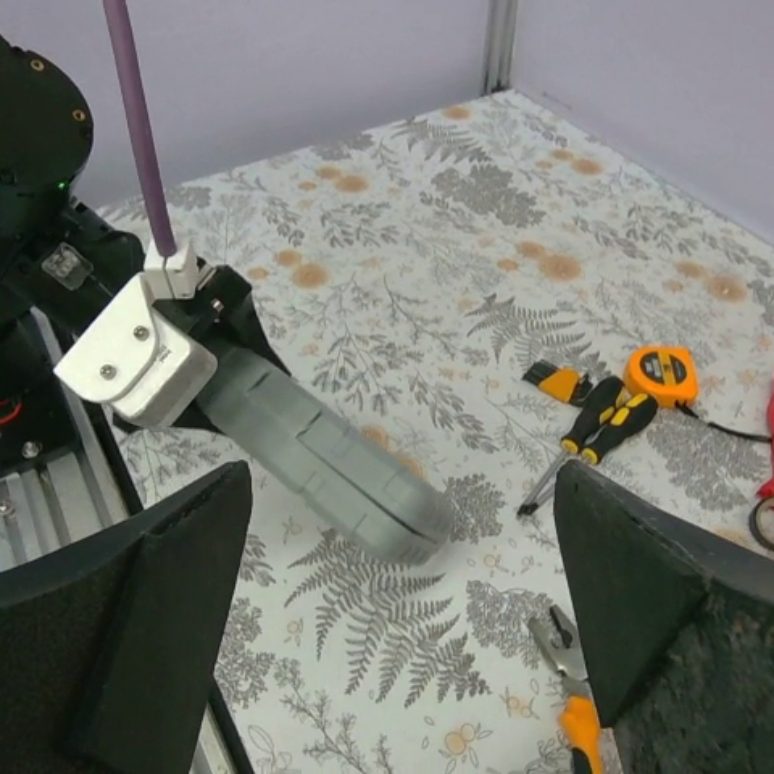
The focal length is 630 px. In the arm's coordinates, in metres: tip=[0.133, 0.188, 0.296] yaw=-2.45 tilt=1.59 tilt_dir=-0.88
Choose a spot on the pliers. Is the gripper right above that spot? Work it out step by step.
Pliers: at (579, 718)
Spot straight below the gripper: (406, 750)
Gap right in the image ≈ 0.102 m
Gap up in the image ≈ 0.013 m
Image right, in the arm's axes = (cos(yaw), sin(yaw)) = (cos(-2.45), sin(-2.45)) = (-0.770, -0.638)
Image up, in the arm's axes = (-sin(yaw), cos(yaw)) = (0.638, -0.770)
Move = gap right · image right + gap up · image up = 0.102 · (-0.770, -0.638) + 0.013 · (0.638, -0.770) = (-0.070, -0.075) m
Target = tip + move = (0.133, 0.188) + (-0.070, -0.075) = (0.063, 0.113) m
Length of the move = √((-0.070)² + (-0.075)²) = 0.103 m
Lined up (within 0.02 m)? 0.103 ≥ 0.02, so no
